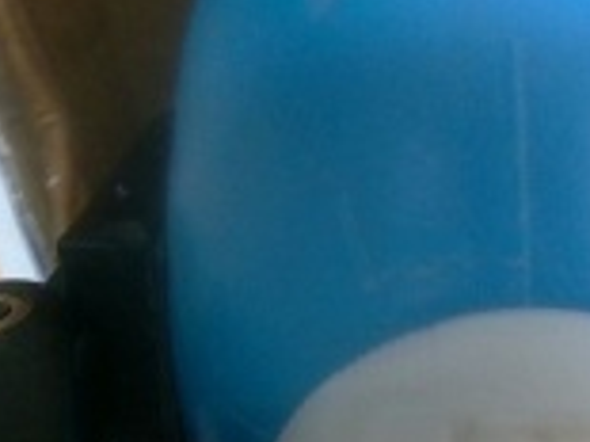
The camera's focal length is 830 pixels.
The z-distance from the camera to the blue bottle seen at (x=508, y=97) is 6 centimetres.
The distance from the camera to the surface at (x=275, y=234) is 7 centimetres.
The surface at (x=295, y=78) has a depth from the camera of 7 centimetres.
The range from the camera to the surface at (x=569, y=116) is 6 centimetres.
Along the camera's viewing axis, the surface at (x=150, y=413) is 8 centimetres out.
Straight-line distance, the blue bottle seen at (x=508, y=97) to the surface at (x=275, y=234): 2 centimetres.
